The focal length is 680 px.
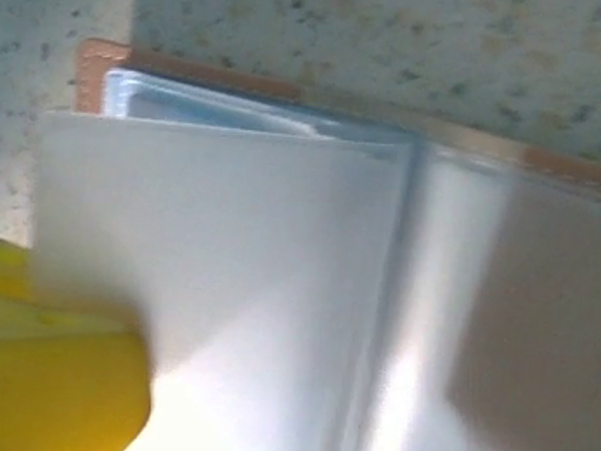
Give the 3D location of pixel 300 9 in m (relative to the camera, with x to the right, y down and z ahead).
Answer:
(0.000, -0.039, 0.127)

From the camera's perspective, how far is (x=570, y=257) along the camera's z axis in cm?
10.3

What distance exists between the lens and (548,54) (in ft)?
0.344

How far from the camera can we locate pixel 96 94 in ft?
0.528

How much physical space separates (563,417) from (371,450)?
36 millimetres

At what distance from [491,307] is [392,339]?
0.018m

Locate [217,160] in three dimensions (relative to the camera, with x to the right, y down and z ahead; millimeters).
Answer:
(-12, -9, 97)

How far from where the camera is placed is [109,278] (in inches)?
3.88

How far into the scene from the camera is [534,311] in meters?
0.105

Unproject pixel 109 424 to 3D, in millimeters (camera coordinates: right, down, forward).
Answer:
(-26, 27, 89)

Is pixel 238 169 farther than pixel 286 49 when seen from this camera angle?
No

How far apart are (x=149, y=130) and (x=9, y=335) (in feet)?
0.111

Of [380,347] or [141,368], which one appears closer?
[141,368]

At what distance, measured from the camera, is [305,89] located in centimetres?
12.9

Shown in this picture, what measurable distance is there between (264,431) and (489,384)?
0.037 metres

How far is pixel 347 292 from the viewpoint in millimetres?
111

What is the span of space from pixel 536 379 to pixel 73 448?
0.068 metres

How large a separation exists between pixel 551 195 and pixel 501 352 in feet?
0.083

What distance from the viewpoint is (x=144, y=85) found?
5.35 inches

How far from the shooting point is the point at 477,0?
11.0 cm
